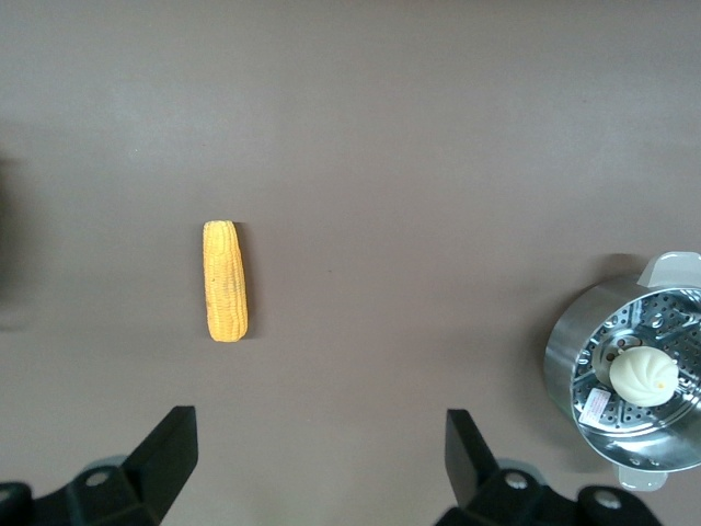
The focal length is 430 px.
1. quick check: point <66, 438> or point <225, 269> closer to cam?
point <225, 269>
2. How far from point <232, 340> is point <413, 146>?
approx. 13 inches
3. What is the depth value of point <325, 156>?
approx. 21 inches
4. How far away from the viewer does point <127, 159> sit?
approx. 21 inches
